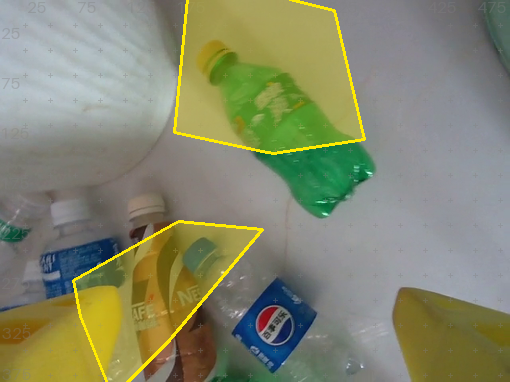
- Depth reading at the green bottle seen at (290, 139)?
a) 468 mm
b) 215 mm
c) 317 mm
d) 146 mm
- b
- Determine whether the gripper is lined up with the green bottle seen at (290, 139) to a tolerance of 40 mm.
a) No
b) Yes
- b
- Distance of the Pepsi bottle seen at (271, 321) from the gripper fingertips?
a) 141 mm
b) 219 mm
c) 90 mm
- a
